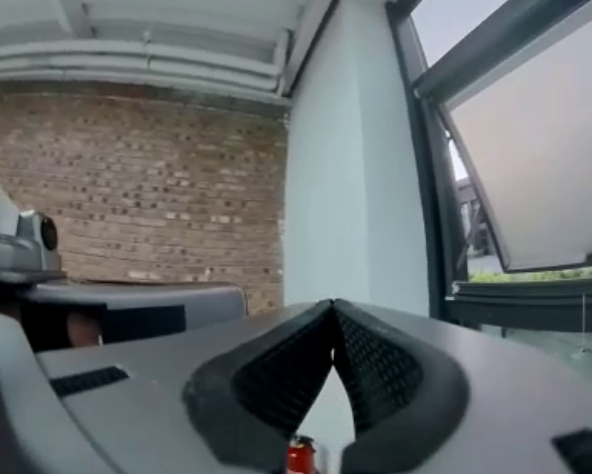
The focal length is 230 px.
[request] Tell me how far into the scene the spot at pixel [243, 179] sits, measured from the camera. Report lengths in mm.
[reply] 1731mm
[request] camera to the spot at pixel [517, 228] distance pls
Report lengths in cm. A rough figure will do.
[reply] 67cm
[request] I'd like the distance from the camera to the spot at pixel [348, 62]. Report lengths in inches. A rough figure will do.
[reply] 32in
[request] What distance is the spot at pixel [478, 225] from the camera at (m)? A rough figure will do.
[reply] 0.78m
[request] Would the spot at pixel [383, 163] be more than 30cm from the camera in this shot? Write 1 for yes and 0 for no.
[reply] 1
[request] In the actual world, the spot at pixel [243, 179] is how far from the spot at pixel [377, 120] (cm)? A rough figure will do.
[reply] 121cm
